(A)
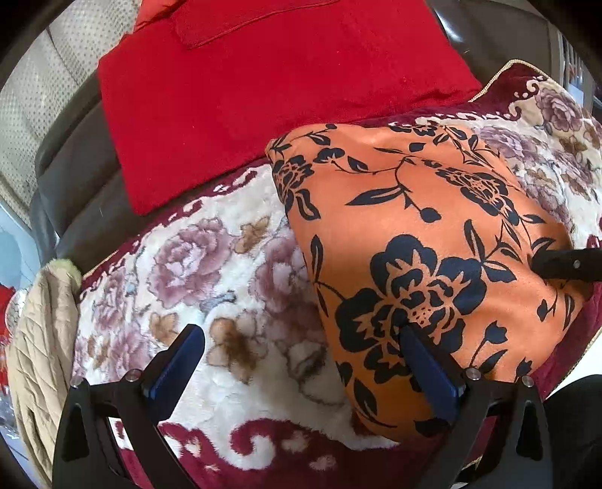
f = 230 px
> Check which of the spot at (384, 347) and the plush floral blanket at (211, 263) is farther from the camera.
the plush floral blanket at (211, 263)
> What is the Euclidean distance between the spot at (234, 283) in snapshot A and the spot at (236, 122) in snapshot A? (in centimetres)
31.8 centimetres
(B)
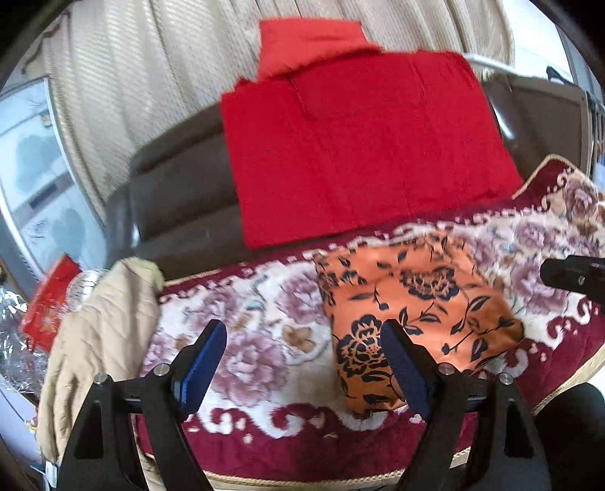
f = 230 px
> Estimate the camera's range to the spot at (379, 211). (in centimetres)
54.1 centimetres
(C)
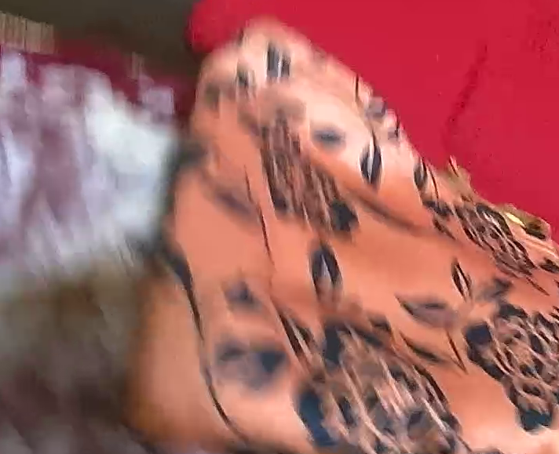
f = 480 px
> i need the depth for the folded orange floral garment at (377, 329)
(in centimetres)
19.6 centimetres
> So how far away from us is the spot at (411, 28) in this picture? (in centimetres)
38.1 centimetres
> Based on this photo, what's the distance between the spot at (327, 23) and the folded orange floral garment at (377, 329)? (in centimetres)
27.0 centimetres
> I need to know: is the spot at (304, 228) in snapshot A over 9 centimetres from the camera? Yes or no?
yes
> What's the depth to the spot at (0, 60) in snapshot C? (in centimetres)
27.9 centimetres
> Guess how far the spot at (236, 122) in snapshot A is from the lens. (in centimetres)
36.6 centimetres
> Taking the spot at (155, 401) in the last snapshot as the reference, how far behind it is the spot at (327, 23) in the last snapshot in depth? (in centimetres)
21.4 centimetres
